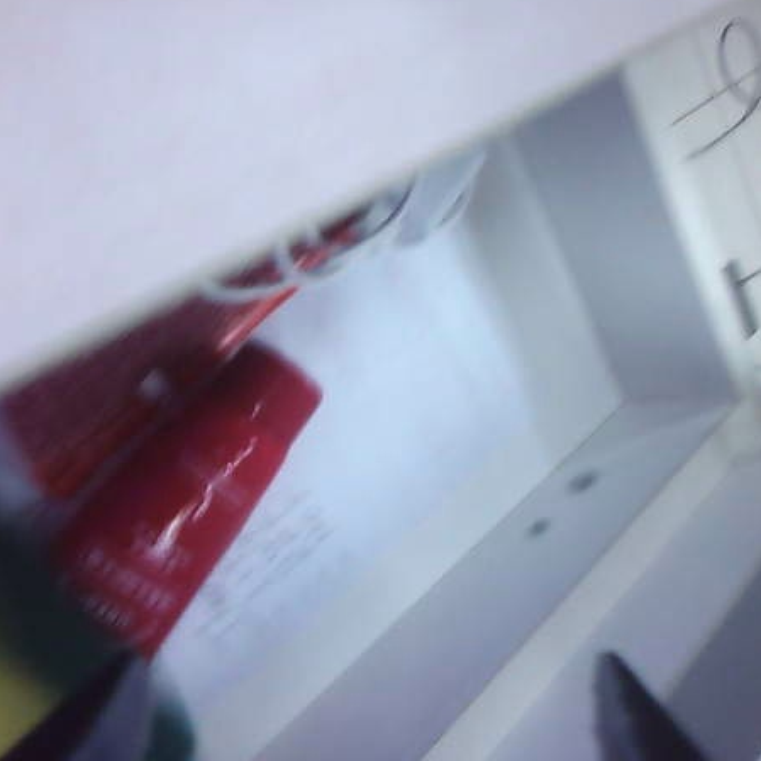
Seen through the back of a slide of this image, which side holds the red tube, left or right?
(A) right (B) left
A
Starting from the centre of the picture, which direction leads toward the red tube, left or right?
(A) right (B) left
B
